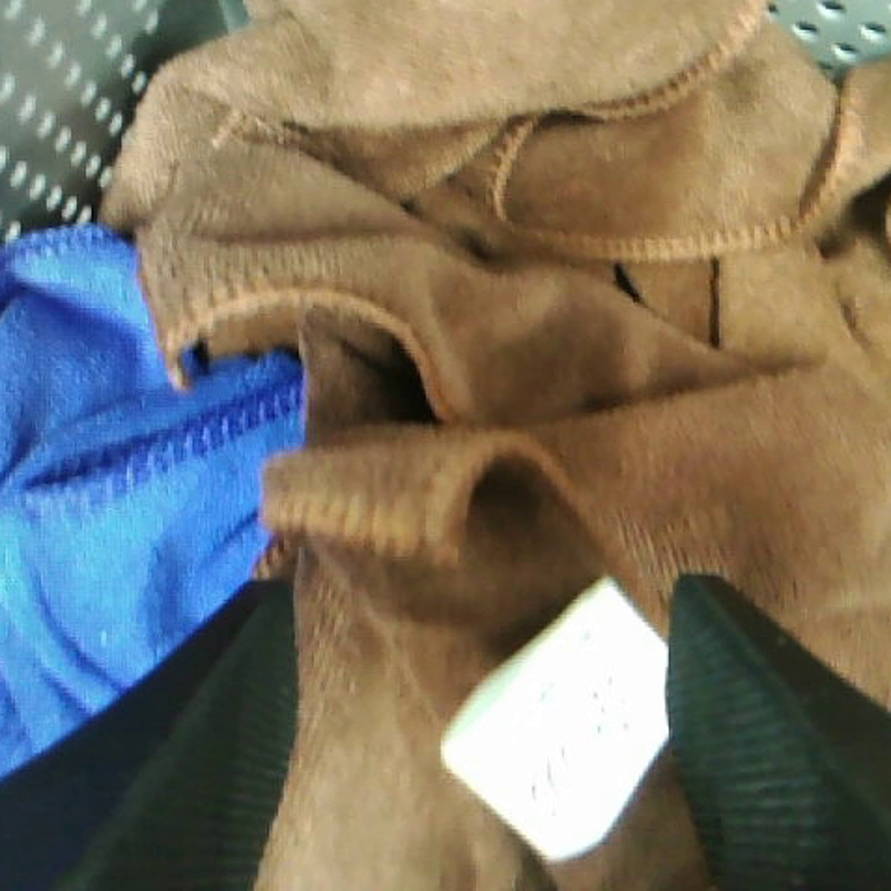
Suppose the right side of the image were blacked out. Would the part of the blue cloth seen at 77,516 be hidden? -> no
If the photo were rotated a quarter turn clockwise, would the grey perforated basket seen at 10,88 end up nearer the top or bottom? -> top
